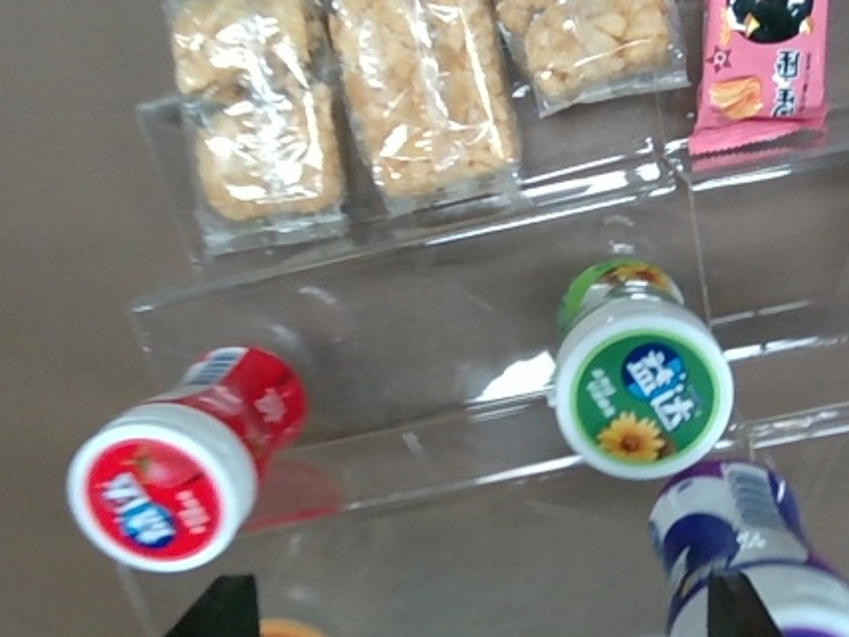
Which way would a fan aimed from the blue-lidded bottle seen at (812,604) at the red-lidded bottle seen at (171,477) push the air, left or right as seen by the camera? -> Left.
If the green-and-white lid seen at (643,389) and the red-lidded bottle seen at (171,477) were packed into a tray keeping their left-to-right order from the photo, which end would the red-lidded bottle seen at (171,477) go in, left or right? -> Left.
Which object has less sideways clearance from the picture's right border, the blue-lidded bottle seen at (812,604) or the green-and-white lid seen at (643,389)? -> The blue-lidded bottle.
